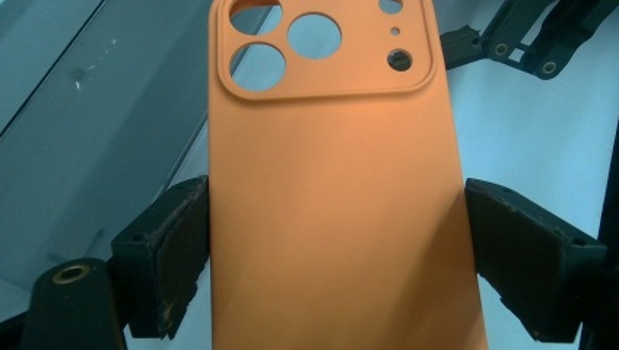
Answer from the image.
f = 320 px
farther object (the point at column 535, row 172 | the point at column 0, row 257) = point at column 535, row 172
the point at column 222, row 19 / the point at column 397, row 56 distance (metres) = 0.053
the point at column 208, row 239 range from camera (metres) = 0.087
viewer distance to the point at column 155, row 73 (metres) = 0.191
